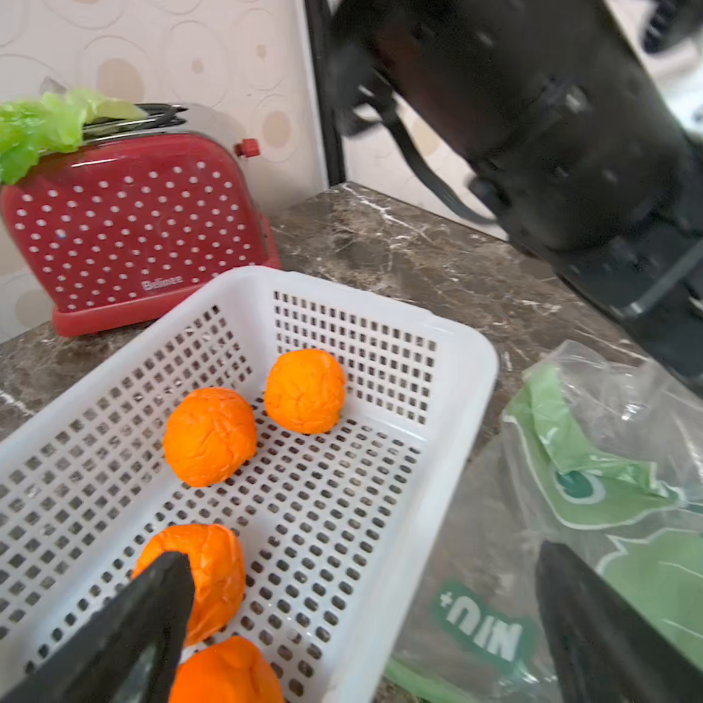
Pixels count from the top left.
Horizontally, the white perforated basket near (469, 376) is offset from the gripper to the right.
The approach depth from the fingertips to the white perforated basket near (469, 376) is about 8 in.
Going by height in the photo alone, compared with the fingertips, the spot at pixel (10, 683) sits lower.
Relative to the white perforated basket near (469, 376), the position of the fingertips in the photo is lower.
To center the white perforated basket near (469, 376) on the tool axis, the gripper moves 3 in to the right and 3 in down.
